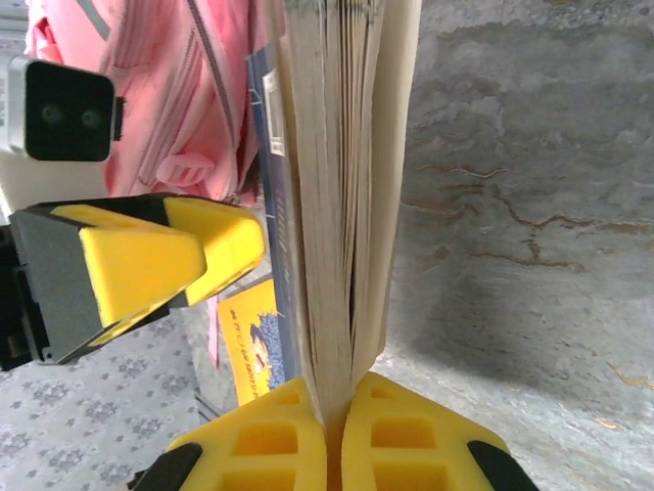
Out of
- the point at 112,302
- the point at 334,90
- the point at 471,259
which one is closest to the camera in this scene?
the point at 334,90

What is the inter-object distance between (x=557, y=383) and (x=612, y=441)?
2.4 cm

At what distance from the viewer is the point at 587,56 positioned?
0.124 m

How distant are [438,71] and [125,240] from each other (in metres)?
0.142

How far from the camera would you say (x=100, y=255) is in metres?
0.132

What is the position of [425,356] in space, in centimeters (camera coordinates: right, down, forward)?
(5.2, 5.9, 21.2)

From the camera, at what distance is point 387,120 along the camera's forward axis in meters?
0.069

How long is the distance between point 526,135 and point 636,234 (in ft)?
0.160

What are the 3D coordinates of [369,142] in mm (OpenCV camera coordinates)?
(7, -17, 66)

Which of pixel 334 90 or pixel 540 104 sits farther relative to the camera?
pixel 540 104

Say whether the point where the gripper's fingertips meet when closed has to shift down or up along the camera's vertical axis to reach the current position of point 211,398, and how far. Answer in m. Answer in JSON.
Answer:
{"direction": "down", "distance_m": 0.223}

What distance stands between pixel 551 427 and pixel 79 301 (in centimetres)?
18.5

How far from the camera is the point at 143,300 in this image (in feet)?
0.453

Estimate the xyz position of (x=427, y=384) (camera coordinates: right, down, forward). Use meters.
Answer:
(0.054, 0.075, 0.215)

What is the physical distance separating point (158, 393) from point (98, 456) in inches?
5.32

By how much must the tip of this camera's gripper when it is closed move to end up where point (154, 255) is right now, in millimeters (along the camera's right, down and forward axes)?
(-62, -32, 46)

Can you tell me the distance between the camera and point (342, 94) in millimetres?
60

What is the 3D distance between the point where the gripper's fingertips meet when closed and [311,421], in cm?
2.4

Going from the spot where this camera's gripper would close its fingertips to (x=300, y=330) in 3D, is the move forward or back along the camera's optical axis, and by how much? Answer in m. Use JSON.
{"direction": "back", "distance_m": 0.025}

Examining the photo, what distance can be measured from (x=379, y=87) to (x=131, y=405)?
2.713 feet

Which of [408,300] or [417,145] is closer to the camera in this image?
[417,145]

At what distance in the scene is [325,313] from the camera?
0.068 meters

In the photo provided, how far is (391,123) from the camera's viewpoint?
0.069m

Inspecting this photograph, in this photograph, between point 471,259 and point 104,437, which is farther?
point 104,437

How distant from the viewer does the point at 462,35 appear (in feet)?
0.518

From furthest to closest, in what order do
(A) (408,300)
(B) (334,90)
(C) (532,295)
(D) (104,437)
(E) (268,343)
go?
(D) (104,437), (E) (268,343), (A) (408,300), (C) (532,295), (B) (334,90)

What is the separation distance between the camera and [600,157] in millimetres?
126
